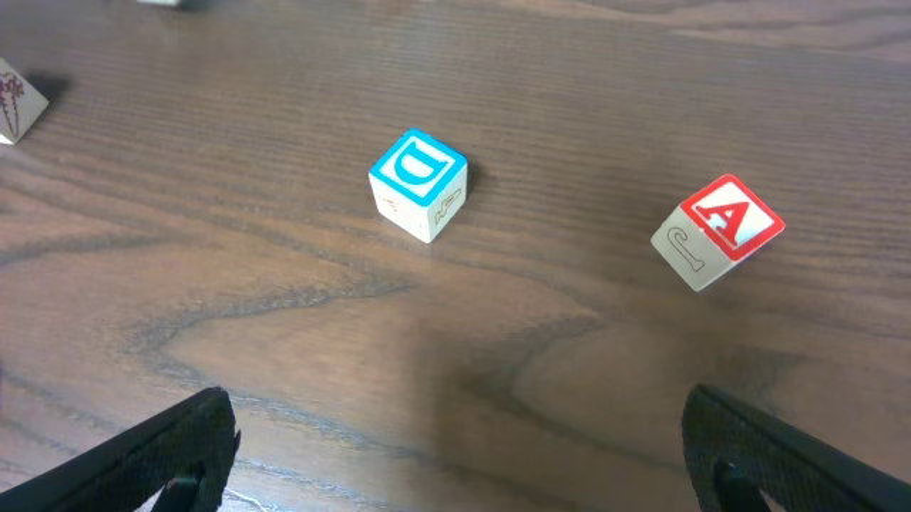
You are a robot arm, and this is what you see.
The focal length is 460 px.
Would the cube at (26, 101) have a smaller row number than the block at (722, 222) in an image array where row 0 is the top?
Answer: Yes
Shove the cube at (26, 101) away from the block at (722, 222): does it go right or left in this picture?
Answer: Left
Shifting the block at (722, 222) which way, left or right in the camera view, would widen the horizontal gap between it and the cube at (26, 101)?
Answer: Right
